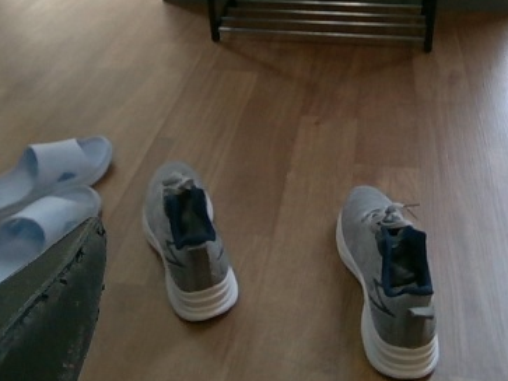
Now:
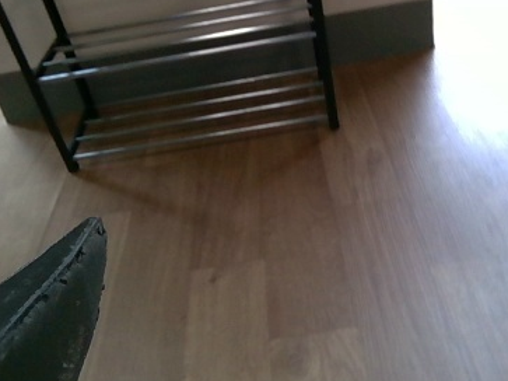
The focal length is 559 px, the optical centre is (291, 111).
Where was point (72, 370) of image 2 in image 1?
on the gripper
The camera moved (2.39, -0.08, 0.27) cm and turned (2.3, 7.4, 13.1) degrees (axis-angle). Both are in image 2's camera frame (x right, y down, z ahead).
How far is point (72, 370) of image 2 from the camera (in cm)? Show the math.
Same point in image 1: it moves with the camera, so can't triangulate
Estimated depth ≈ 8.6 cm
